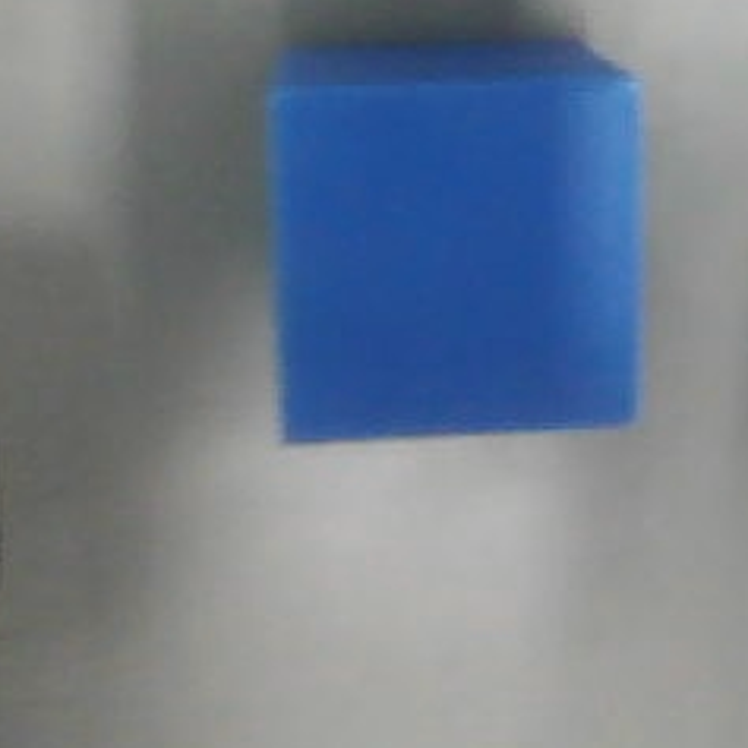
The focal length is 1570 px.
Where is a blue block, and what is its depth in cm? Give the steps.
Pixel: (459, 187)
Opposite edges: (275, 245), (637, 234)
Apparent span = sqrt((637 - 275)^2 + (245 - 234)^2) = 362 px
Real span ≈ 3.4 cm
Distance = focal length * real span / apparent span = 1570 * 3.4 / 362 = 14.7 cm
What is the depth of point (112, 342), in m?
0.182
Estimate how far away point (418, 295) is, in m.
0.146
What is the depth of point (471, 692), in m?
0.196
